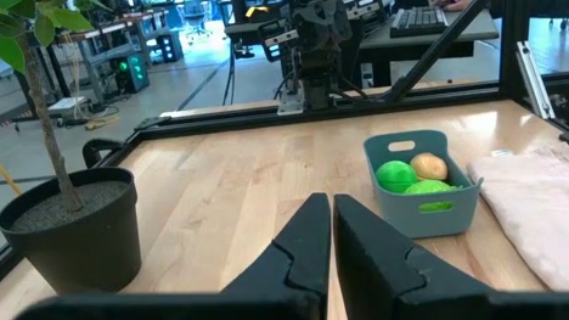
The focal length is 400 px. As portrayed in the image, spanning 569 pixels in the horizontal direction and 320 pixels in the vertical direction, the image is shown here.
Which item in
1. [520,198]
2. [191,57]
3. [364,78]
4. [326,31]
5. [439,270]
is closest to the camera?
[439,270]

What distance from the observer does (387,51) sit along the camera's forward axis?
1.035 metres

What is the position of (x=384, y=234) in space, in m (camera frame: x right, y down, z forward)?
(0.020, 0.015, 0.080)

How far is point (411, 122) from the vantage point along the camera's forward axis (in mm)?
671

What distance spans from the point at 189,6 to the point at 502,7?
4.296m

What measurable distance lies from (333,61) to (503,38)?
303 mm

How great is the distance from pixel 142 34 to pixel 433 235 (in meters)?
4.548

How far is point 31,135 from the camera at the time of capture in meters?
3.700

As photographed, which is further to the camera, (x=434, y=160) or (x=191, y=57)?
(x=191, y=57)

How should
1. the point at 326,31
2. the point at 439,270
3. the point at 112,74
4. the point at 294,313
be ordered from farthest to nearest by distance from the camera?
1. the point at 112,74
2. the point at 326,31
3. the point at 439,270
4. the point at 294,313

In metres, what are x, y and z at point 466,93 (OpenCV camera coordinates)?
(0.338, -0.124, 0.715)

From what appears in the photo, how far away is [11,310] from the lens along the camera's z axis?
39.1 centimetres

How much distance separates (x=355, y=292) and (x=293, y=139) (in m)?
0.600

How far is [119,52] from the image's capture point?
13.667 feet

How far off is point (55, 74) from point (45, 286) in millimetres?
4646

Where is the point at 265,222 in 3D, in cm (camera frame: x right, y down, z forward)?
(-2.2, 7.2, 46.4)

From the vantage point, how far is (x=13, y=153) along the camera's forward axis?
10.869 feet

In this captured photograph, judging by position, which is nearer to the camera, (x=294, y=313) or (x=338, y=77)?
(x=294, y=313)

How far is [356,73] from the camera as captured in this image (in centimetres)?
104.0

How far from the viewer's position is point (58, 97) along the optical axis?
436.9 centimetres

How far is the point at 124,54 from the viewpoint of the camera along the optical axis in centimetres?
421.1

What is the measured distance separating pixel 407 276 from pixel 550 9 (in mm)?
1029

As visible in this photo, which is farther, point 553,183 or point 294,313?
point 553,183
